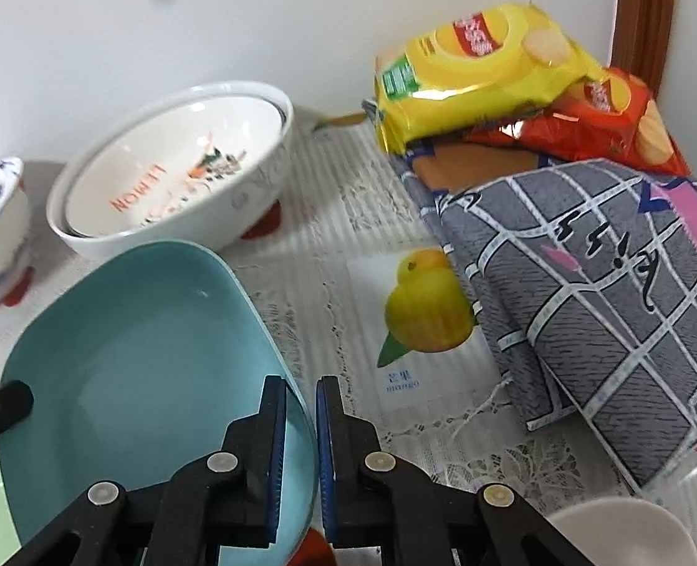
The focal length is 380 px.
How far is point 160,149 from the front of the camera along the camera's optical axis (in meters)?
0.304

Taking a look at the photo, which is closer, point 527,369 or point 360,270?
point 527,369

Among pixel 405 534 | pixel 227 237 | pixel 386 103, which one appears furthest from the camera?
pixel 386 103

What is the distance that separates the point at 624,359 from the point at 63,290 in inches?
14.47

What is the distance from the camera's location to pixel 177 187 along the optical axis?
29.2cm

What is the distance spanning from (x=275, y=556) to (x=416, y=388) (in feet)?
0.361

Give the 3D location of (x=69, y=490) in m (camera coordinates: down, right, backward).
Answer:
(0.096, -0.125, -0.123)

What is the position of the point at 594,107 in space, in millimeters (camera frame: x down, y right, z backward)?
(-140, 203, -241)

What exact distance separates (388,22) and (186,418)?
0.360 meters

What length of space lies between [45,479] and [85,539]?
12.2cm

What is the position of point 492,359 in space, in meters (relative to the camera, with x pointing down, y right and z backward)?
(0.040, 0.079, -0.196)

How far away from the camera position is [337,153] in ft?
1.043

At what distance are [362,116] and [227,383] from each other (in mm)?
298

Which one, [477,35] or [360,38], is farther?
[360,38]

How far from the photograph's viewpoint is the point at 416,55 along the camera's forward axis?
263mm

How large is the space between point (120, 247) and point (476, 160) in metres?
0.259

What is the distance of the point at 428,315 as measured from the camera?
0.213 metres

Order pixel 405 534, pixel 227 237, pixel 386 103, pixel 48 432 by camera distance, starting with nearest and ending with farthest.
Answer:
pixel 405 534
pixel 48 432
pixel 227 237
pixel 386 103

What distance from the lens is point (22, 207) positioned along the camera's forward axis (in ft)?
0.807

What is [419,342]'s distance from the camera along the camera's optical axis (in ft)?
0.675

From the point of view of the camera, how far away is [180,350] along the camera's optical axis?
16.2 cm

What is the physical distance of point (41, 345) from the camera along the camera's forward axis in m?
0.134
